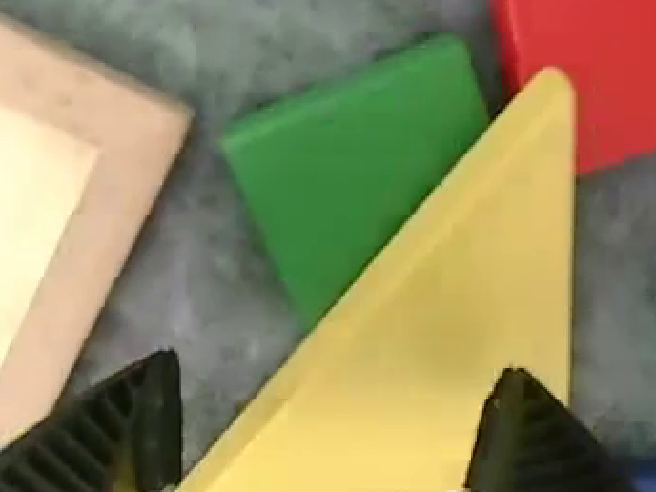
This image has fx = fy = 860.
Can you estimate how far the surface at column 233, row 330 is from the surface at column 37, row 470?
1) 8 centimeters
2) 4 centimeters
2)
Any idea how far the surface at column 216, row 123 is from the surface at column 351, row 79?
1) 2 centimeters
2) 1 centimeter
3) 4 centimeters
1)
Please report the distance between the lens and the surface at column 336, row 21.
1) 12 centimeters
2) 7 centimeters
1)
